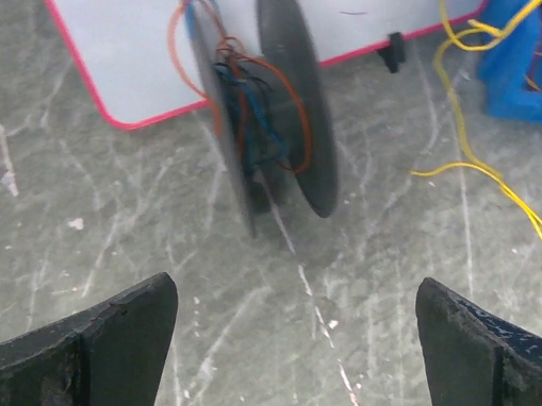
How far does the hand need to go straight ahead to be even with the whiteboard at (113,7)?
31.9 cm
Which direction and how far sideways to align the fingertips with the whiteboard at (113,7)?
left 17.2 cm
